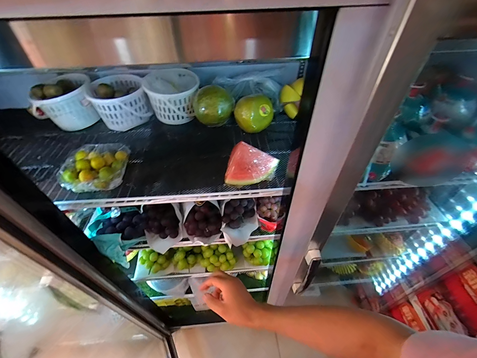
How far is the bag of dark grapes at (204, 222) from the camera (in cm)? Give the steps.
Endpoints: (203, 201), (203, 244)
True size ≈ 13.0 cm
Apparent size = 244 − 201 = 43 px
Focal length ≈ 220 px
Depth = focal length × true size / apparent size = 220 × 13.0 / 43 = 66.5 cm
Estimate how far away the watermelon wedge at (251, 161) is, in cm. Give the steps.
Endpoints: (228, 159), (272, 177)
True size ≈ 11.5 cm
Apparent size = √((272 − 228)² + (177 − 159)²) = 48 px
Depth = focal length × true size / apparent size = 220 × 11.5 / 48 = 52.7 cm
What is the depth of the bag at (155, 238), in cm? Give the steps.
Endpoints: (181, 213), (150, 248)
True size ≈ 13.9 cm
Apparent size = √((181 − 150)² + (248 − 213)²) = 47 px
Depth = focal length × true size / apparent size = 220 × 13.9 / 47 = 65.1 cm
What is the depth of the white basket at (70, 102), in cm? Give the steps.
Endpoints: (29, 97), (90, 81)
True size ≈ 21.4 cm
Apparent size = √((90 − 29)² + (97 − 81)²) = 63 px
Depth = focal length × true size / apparent size = 220 × 21.4 / 63 = 74.7 cm
